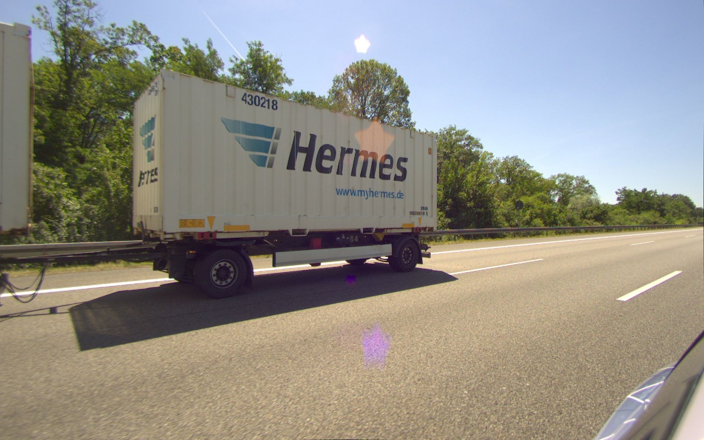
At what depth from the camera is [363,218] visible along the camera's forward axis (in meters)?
8.81

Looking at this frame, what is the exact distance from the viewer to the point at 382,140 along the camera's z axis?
9.30m

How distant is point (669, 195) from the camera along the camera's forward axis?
7878cm

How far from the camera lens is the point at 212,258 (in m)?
7.02

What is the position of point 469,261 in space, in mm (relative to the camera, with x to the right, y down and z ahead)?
(4006, 1446, 11928)

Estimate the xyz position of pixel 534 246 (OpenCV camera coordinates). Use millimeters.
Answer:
(9527, 1486, 18525)

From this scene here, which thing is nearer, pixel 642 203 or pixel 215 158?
pixel 215 158

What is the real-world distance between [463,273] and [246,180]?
19.4 feet

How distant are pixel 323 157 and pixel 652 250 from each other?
1630cm

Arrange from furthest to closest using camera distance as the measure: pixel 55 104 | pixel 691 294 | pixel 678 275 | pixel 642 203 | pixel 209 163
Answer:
pixel 642 203 → pixel 678 275 → pixel 691 294 → pixel 209 163 → pixel 55 104

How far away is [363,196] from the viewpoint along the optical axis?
8.85 meters

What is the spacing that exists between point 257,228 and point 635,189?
8650 centimetres

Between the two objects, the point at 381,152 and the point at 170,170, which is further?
the point at 381,152

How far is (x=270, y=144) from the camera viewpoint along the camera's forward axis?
7237 millimetres

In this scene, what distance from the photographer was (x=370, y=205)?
899 cm

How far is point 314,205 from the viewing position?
25.9 ft

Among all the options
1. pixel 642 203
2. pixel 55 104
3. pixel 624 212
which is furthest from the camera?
pixel 642 203

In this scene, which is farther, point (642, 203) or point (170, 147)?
point (642, 203)

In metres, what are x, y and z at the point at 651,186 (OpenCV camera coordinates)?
(57.68, -5.33, 69.10)

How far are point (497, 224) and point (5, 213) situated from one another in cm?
3080

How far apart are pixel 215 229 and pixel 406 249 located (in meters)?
5.27

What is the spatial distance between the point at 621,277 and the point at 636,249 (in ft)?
33.6

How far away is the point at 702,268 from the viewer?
10333 mm
